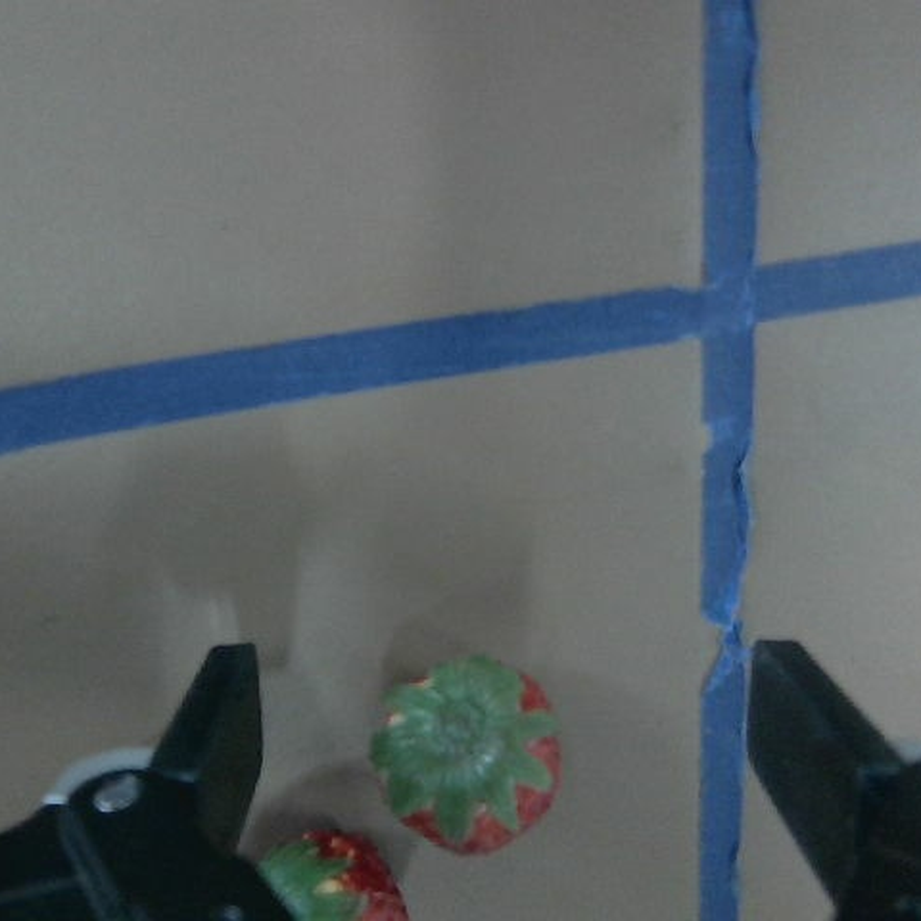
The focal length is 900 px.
Not the length, the width: how wide is the strawberry seen at x=465, y=753, in cm? Return JSON.
Answer:
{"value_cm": 2.9}
How far away does the strawberry seen at x=465, y=753 sit from the point where this was shot, in cm? Return JSON.
Answer:
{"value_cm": 14.1}
